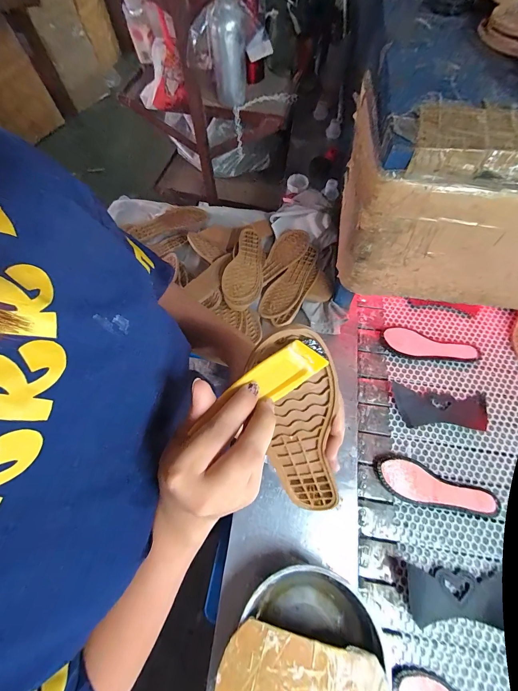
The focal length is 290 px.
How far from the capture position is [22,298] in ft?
0.55

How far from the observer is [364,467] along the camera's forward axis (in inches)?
24.02

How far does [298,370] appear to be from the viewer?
0.783 ft

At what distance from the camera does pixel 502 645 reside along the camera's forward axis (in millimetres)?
484

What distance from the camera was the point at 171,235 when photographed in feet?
2.81

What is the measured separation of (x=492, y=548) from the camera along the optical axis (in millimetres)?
544

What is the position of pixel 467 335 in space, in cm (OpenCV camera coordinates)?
(52.1, -2.5, 72.7)

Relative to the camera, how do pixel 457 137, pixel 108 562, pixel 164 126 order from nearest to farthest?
pixel 108 562 < pixel 457 137 < pixel 164 126

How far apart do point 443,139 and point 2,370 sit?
0.53m

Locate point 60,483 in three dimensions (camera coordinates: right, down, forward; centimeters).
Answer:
(-12.1, 8.4, 17.7)

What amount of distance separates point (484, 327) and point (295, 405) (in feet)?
2.33

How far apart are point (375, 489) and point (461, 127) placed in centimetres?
62.6

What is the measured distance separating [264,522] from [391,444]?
0.31 metres

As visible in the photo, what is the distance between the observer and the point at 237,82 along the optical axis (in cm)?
78.8

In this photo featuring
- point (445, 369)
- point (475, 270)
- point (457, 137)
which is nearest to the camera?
point (457, 137)

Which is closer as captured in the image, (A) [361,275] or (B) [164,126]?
(A) [361,275]

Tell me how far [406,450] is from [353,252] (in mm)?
430

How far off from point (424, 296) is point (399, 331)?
0.451 feet

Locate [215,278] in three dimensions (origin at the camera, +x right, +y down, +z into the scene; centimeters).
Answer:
(-10.7, -16.5, 71.4)

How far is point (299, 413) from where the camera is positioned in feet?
0.92

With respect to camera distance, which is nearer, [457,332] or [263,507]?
[263,507]

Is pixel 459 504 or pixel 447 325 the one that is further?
pixel 447 325

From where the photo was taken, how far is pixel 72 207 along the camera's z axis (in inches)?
8.32
